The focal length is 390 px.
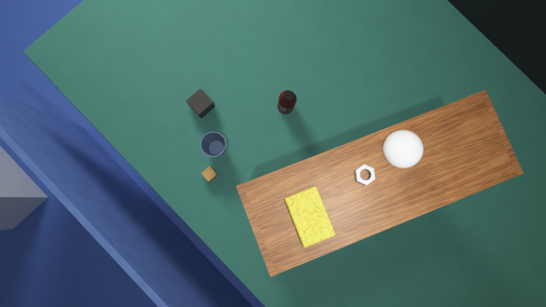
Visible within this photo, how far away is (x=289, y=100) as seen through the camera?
1.150 m

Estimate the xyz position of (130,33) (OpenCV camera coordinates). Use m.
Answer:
(-0.474, -0.397, 1.285)

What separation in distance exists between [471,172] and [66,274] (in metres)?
1.920

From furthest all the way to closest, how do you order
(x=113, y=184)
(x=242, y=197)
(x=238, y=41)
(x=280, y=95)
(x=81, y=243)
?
(x=81, y=243)
(x=113, y=184)
(x=238, y=41)
(x=280, y=95)
(x=242, y=197)

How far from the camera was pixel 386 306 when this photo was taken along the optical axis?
3.998 feet

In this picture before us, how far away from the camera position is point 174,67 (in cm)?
127.9

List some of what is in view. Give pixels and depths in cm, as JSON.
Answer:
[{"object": "ball", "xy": [403, 148], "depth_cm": 64.3}, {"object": "sponge", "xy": [309, 217], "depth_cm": 65.1}, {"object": "bottle", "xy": [286, 102], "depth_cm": 116.2}, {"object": "cube", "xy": [209, 173], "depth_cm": 120.8}]

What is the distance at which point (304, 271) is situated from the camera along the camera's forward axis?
1.220 meters

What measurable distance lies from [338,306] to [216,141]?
0.649 metres

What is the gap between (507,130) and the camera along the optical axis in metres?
1.301

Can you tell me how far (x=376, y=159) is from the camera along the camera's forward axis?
2.311 feet

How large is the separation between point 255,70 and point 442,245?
2.734ft

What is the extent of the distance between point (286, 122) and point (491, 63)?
737 millimetres

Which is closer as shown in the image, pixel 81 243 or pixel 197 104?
pixel 197 104

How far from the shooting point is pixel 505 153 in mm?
716

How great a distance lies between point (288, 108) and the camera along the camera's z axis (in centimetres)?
119.8

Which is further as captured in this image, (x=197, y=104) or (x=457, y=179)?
(x=197, y=104)

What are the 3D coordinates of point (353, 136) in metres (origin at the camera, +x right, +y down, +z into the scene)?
(0.264, -0.055, 1.277)
